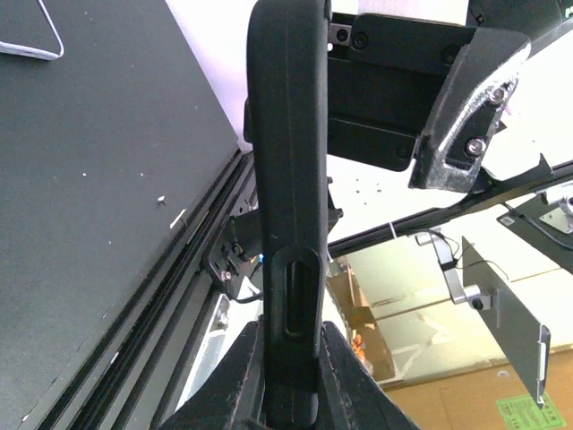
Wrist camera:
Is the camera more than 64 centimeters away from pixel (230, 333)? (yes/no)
no
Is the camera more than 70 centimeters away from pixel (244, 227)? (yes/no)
no
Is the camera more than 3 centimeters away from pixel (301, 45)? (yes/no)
yes
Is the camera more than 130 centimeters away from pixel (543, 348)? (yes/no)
no
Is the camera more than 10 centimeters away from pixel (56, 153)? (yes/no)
yes
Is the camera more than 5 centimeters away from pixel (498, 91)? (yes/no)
yes
